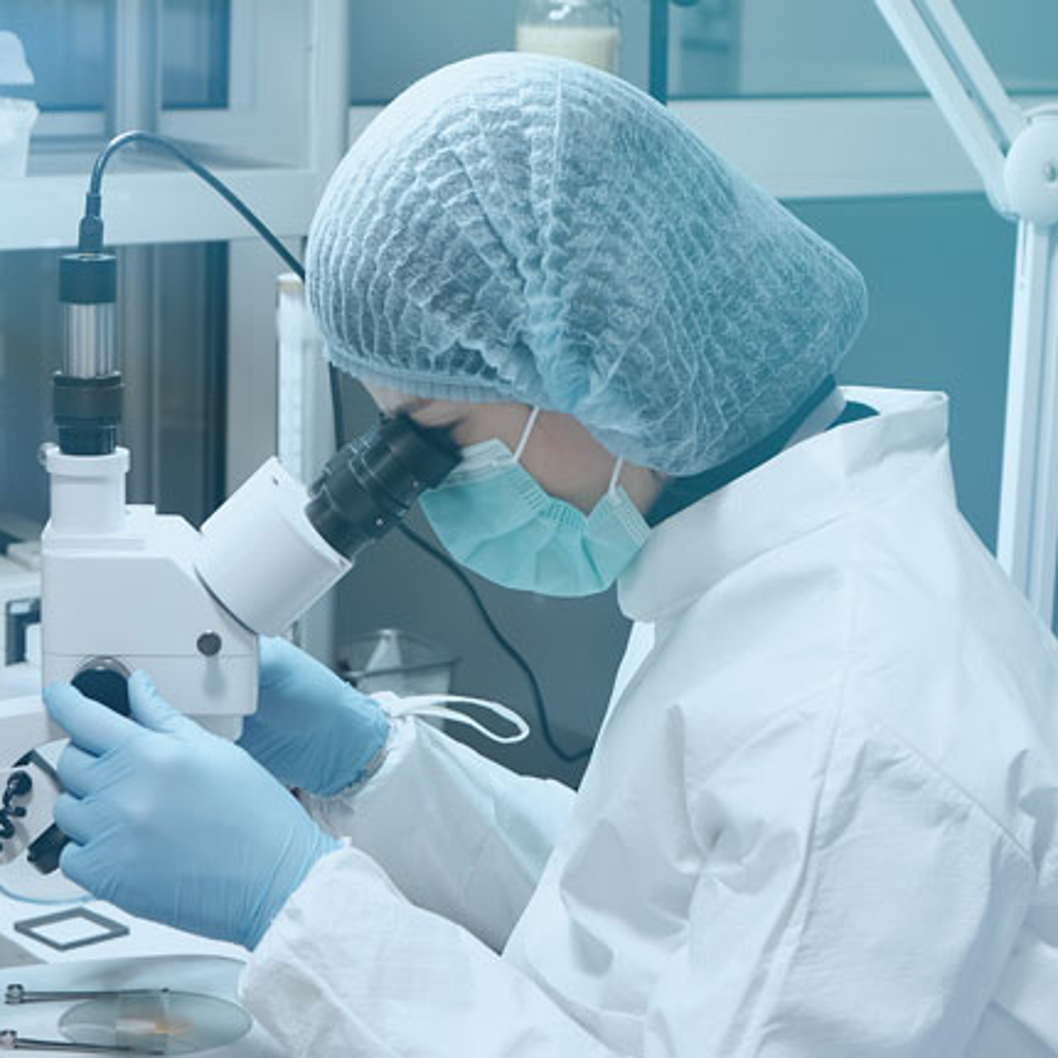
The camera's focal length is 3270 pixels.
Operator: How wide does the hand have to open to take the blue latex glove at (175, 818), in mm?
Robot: 115 millimetres
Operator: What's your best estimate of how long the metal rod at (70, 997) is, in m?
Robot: 0.100 metres
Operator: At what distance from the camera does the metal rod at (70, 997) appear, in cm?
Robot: 199.6 centimetres
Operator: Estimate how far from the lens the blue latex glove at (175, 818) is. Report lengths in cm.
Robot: 189.3 centimetres
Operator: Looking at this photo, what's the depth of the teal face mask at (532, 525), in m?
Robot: 1.939 metres
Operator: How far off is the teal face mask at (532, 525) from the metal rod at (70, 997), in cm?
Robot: 40.4 centimetres
